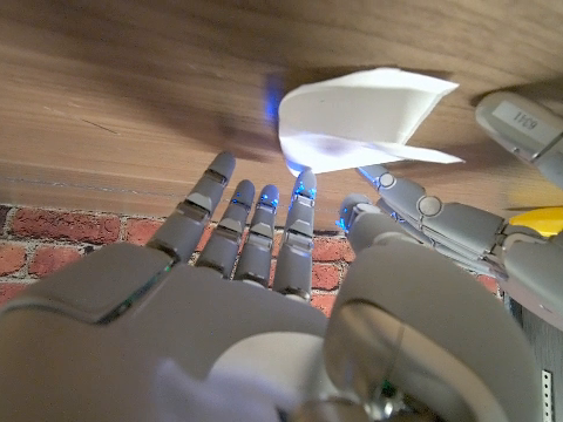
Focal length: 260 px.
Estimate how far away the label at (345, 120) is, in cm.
12.8
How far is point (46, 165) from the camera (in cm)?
25.2
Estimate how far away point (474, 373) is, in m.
0.047
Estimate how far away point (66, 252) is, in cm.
53.1
